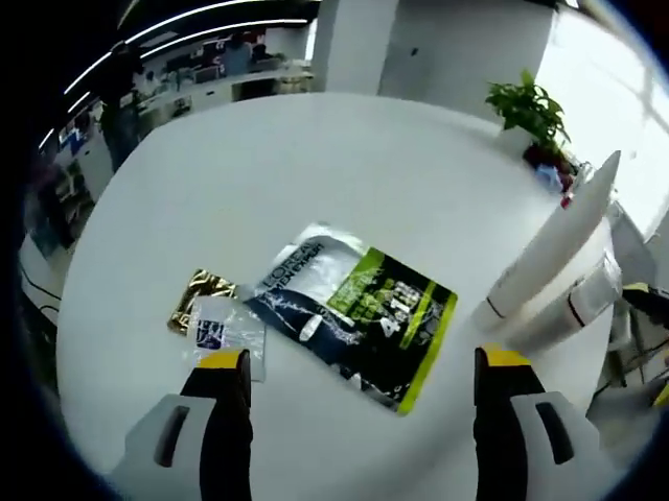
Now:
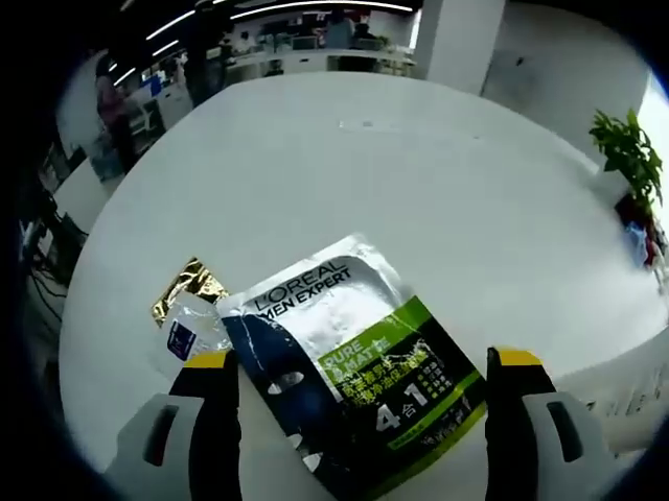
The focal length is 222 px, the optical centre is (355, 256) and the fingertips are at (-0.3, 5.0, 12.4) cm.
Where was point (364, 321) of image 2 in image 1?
[345, 271]
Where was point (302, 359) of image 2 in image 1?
[315, 306]
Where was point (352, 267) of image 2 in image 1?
[323, 241]
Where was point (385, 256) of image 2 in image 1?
[342, 229]
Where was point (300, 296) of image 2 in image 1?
[296, 268]
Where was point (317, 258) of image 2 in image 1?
[296, 242]
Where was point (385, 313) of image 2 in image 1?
[356, 262]
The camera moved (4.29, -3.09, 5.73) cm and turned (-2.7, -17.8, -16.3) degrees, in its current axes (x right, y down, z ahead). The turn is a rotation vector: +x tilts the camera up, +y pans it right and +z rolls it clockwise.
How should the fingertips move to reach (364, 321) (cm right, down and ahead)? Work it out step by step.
In image 1: (345, 271)
Lens distortion: small
Corrected for the turn = (345, 271) rotated by (2.7, 17.8, 16.3) degrees = (412, 267)
Shift in y = 267 − 321 = -54 px
Pixels from centre = 267 − 256 = 11 px
Depth = (focal length × move down − pixels from centre × move ahead) ÷ shift = (222 × (-3.09) − 11 × 5.73) ÷ (-54) = (-685.98 − 63.03) ÷ (-54) = -749.01 ÷ (-54) = 13.9 cm
Right of the camera = (x − centre x) × depth ÷ focal length = (364 − 355) × 13.9 ÷ 222 = 0.6 cm
Down from the camera = (y − centre y) × depth ÷ focal length = (321 − 256) × 13.9 ÷ 222 = 4.1 cm
From the fingertips = (right, down, depth) − fingertips = (0.6, 4.1, 13.9) − (-0.3, 5.0, 12.4) = (0.9, -0.9, 1.5) cm
Between the fingers? maybe
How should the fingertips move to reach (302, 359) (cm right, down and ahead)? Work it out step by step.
In image 1: (315, 306)
Lens distortion: small
Corrected for the turn = (315, 306) rotated by (2.7, 17.8, 16.3) degrees = (373, 291)
Shift in x = 373 − 302 = 71 px
Pixels from centre = 373 − 355 = 18 px
Depth = (focal length × move right − pixels from centre × move ahead) ÷ shift = (222 × 4.29 − 18 × 5.73) ÷ 71 = (952.38 − 103.14) ÷ 71 = 849.24 ÷ 71 = 12.0 cm
Right of the camera ≈ -3.2 cm
Down from the camera ≈ 6.2 cm
From the fingertips = (right, down, depth) − fingertips = (-3.2, 6.2, 12.0) − (-0.3, 5.0, 12.4) = (-2.9, 1.2, -0.4) cm
Between the fingers? maybe
